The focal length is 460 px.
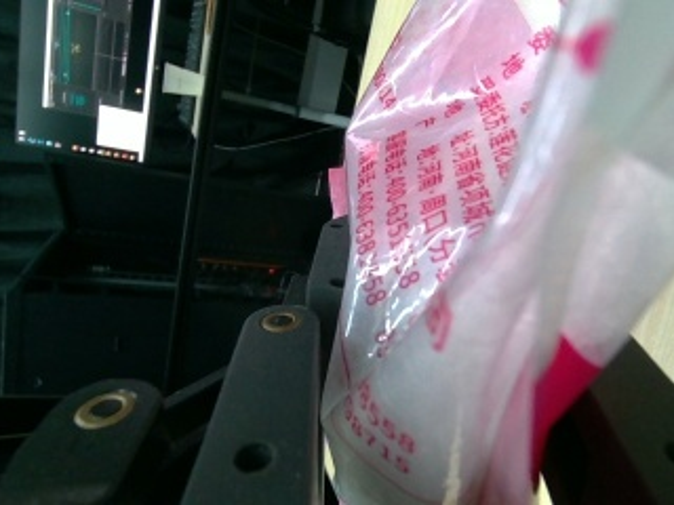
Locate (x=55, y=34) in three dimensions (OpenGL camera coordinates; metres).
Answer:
(-1.076, 0.841, -1.858)

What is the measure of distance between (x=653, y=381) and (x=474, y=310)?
2.8 cm

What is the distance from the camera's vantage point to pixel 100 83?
192.3 cm

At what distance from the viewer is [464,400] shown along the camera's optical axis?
6.2cm

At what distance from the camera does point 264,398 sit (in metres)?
0.062

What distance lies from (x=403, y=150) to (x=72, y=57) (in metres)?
2.204

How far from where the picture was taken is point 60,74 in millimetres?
1894

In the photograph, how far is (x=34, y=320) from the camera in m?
1.723

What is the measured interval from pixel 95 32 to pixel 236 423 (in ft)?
7.301

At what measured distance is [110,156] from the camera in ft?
6.556

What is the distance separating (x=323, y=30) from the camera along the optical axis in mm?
1700

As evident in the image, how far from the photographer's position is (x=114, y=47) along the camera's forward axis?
74.78 inches

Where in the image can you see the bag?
[481,253]

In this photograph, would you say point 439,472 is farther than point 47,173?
No

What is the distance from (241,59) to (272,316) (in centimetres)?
237.9

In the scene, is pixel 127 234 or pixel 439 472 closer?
pixel 439 472

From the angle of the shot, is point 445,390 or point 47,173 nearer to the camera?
point 445,390

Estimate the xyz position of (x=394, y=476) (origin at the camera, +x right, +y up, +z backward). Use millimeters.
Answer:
(9, -36, -72)
